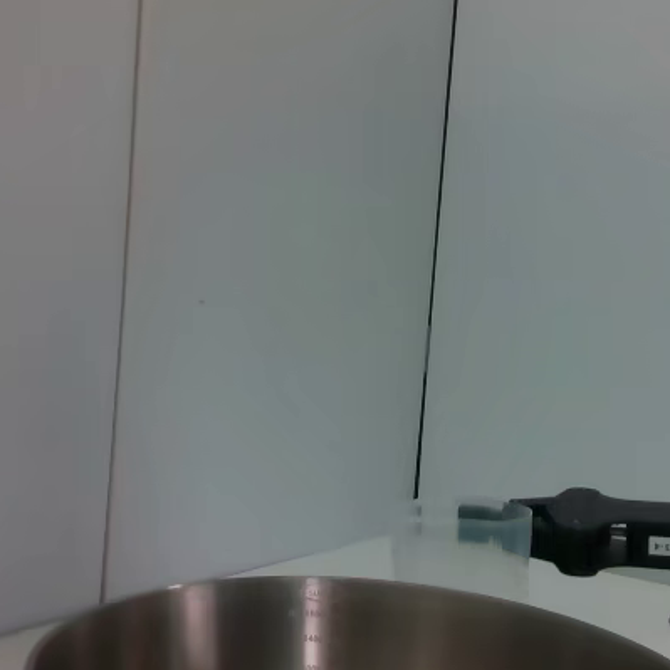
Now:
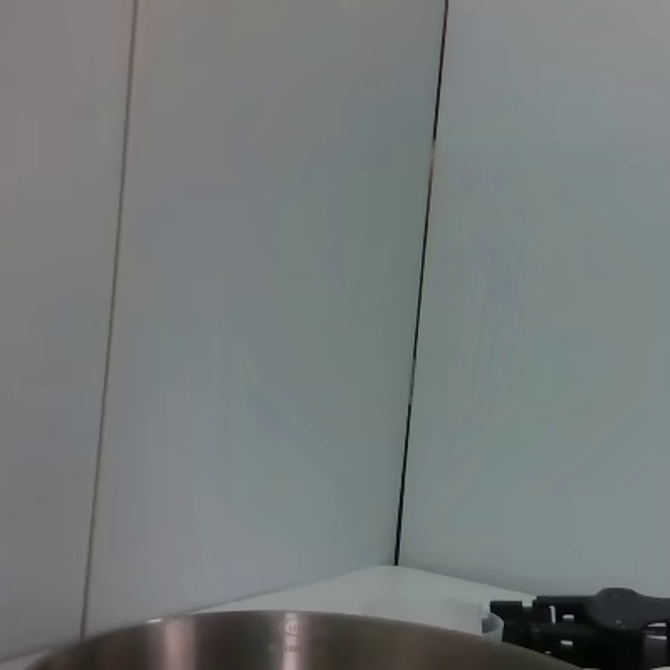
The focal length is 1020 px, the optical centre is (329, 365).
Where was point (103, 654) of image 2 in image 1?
[123, 620]
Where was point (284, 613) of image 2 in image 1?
[305, 578]
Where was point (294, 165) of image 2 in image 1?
[304, 130]
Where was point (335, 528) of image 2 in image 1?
[351, 496]
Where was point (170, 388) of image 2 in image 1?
[184, 358]
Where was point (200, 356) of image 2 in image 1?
[213, 325]
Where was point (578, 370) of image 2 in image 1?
[595, 333]
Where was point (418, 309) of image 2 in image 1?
[432, 276]
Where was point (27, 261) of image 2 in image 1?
[37, 230]
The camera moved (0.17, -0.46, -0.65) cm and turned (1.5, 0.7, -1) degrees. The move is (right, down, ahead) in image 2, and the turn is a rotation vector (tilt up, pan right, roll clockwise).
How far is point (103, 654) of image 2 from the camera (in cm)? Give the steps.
In image 1: (123, 620)
Lens distortion: small
With the camera's turn undone = (123, 620) rotated by (-1.5, -0.7, 1) degrees = (104, 645)
Parallax in y = 645 - 654 = -9 px, too small to triangulate
Estimated depth: about 38.1 cm
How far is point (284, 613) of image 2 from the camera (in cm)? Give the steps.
In image 1: (305, 578)
Lens distortion: small
With the camera's turn undone = (305, 578) rotated by (-1.5, -0.7, 1) degrees = (288, 606)
Parallax in y = 606 - 613 = -7 px, too small to triangulate
Estimated depth: about 43.5 cm
